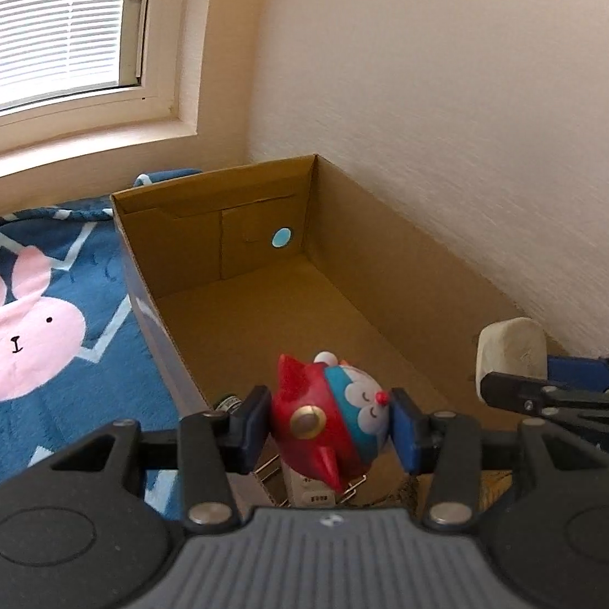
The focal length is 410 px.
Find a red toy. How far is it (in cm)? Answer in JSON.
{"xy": [329, 408], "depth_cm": 12.6}
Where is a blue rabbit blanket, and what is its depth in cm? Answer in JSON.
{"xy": [56, 360], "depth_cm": 31.2}
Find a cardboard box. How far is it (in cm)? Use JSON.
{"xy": [359, 286], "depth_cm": 41.9}
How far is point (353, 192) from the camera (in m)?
0.378
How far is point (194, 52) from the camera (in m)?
0.471
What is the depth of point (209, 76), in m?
0.485
